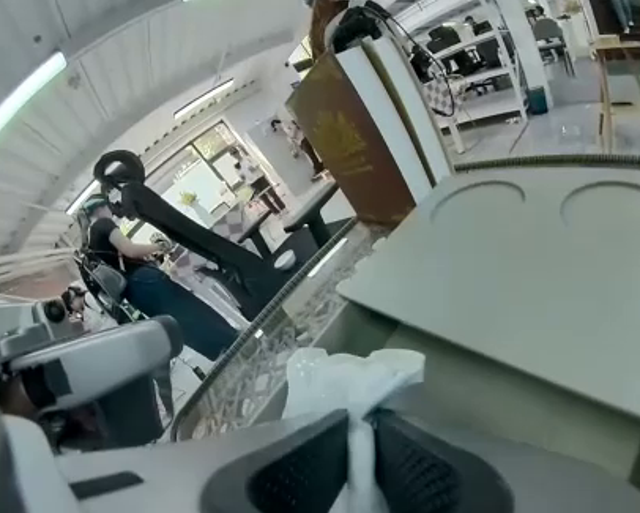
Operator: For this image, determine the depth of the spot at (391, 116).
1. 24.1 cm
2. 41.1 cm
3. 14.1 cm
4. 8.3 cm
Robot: 1. 24.1 cm
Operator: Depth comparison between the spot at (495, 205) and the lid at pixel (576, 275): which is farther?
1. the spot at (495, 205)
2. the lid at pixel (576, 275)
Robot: 1. the spot at (495, 205)
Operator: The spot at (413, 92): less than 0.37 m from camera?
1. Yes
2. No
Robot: 1. Yes
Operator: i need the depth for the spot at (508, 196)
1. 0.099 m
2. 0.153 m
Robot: 2. 0.153 m
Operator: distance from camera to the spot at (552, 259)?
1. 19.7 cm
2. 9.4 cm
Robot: 2. 9.4 cm
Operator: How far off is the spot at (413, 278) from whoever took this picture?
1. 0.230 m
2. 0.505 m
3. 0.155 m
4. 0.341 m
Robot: 3. 0.155 m
